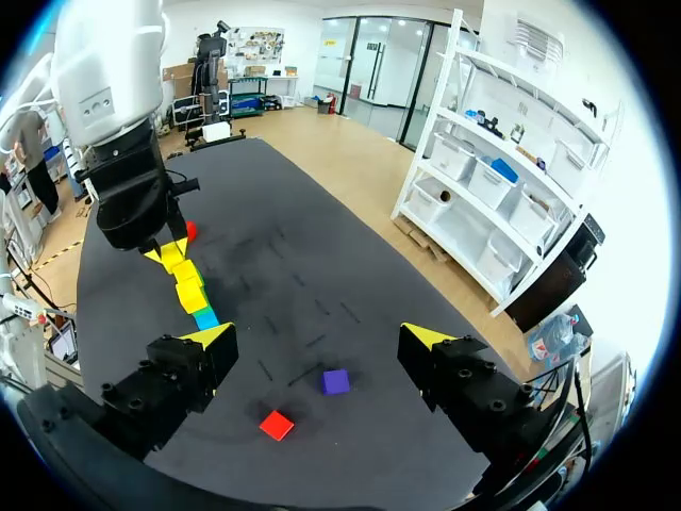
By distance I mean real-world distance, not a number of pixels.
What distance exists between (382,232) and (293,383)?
146.2 centimetres

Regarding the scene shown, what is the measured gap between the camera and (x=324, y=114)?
3.523 metres

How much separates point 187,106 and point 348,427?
341.1 cm

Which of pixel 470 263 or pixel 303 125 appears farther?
pixel 303 125

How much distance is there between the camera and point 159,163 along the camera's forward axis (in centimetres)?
15.0

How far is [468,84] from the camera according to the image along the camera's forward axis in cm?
109.9

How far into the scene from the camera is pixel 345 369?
0.261 m

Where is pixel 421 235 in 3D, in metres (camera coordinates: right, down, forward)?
(0.717, -0.092, 1.581)

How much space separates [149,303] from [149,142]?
291mm

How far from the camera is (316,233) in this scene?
1.536ft

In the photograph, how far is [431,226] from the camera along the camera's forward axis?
4.915 ft

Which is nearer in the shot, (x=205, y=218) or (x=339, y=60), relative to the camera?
(x=205, y=218)

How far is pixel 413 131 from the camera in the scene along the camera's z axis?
2842 mm

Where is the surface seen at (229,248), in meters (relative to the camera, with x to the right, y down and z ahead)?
(-0.186, 0.001, 0.407)

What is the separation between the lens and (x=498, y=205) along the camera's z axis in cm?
103.5

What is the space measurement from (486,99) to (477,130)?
514 millimetres

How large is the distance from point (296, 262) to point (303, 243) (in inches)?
2.01

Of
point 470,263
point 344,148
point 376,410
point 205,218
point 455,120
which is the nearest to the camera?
point 376,410

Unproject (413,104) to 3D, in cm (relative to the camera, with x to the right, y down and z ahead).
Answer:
(123.1, -201.9, 253.4)

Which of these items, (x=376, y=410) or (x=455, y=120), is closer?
(x=376, y=410)

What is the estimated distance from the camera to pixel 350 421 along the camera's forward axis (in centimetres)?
23.6

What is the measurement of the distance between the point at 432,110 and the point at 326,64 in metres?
3.160

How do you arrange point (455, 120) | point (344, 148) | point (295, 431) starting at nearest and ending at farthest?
point (295, 431) → point (455, 120) → point (344, 148)
